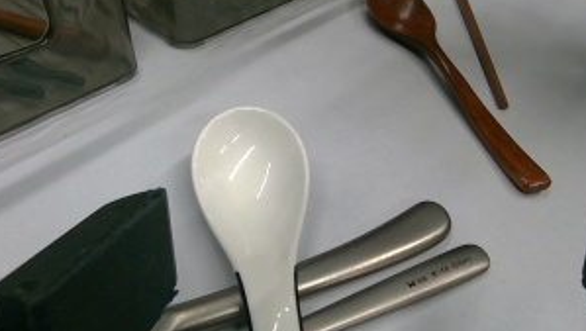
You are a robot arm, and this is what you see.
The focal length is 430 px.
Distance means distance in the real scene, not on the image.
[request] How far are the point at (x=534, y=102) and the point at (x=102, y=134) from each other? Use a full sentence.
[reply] Measured point to point, the point at (x=534, y=102) and the point at (x=102, y=134) are 0.224 m apart.
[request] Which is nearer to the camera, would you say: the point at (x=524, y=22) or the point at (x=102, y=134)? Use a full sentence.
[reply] In this photo, of the point at (x=524, y=22) and the point at (x=102, y=134), the one closer to the camera is the point at (x=102, y=134).
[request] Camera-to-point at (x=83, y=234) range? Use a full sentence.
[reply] The point at (x=83, y=234) appears at a camera distance of 0.069 m.
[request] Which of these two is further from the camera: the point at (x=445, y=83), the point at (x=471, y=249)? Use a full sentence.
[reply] Comparing the point at (x=471, y=249) and the point at (x=445, y=83), the more distant object is the point at (x=445, y=83).
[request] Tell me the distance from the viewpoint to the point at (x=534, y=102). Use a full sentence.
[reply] Relative to the camera, the point at (x=534, y=102) sits at a depth of 0.232 m.
